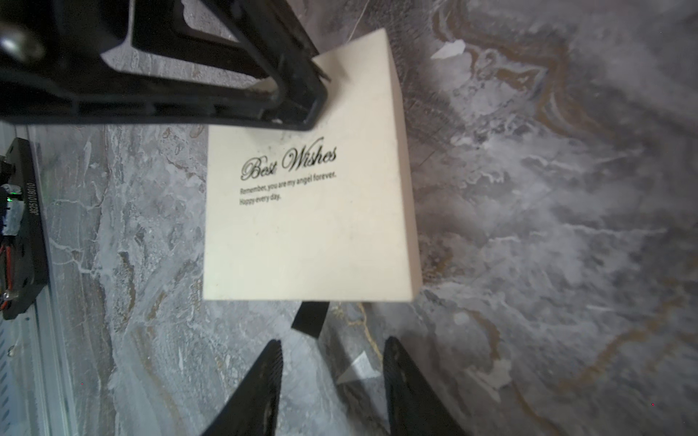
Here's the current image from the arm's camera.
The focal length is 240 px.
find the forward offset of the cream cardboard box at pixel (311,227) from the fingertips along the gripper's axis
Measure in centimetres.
1.4 centimetres

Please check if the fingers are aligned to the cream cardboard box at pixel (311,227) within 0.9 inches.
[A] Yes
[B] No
B

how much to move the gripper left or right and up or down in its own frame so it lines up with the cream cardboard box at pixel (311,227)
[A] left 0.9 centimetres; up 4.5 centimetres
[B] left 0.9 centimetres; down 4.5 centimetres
A

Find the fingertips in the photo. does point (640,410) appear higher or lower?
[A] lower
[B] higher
A

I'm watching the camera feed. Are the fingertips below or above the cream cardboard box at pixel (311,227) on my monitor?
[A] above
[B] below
B

